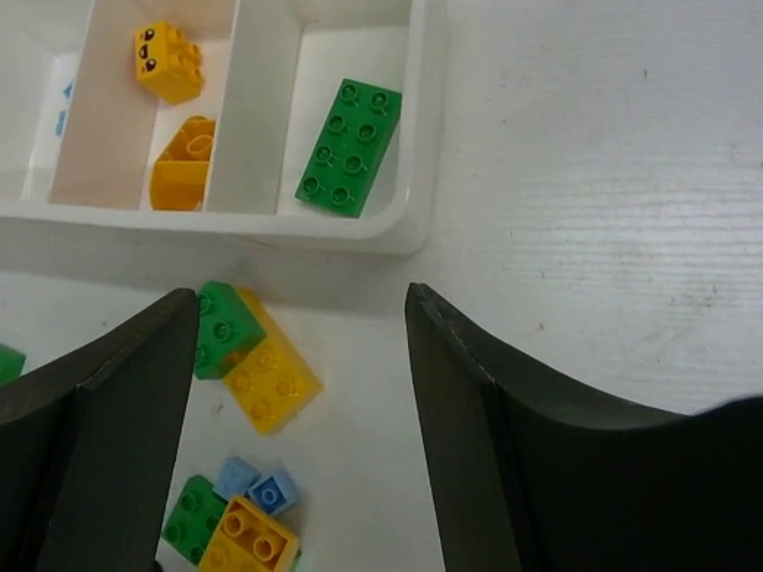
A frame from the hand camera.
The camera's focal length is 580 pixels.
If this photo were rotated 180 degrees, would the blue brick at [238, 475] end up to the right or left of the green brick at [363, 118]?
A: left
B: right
B
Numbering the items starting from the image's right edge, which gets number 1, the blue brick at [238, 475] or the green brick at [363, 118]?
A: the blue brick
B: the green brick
B
